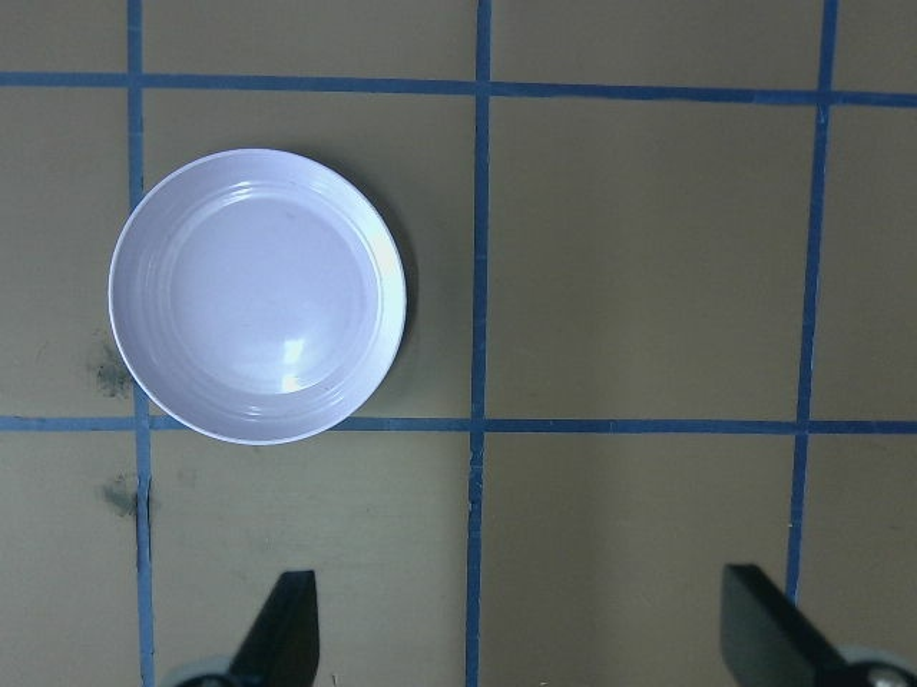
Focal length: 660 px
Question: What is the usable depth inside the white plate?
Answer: ~2 centimeters

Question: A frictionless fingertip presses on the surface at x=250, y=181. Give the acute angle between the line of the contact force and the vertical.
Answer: ~32°

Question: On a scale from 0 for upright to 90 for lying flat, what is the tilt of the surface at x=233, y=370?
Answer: ~87°

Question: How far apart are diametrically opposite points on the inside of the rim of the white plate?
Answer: ~19 centimeters

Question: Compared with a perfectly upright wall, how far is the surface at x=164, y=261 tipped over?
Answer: ~66°

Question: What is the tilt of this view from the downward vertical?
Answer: ~5°

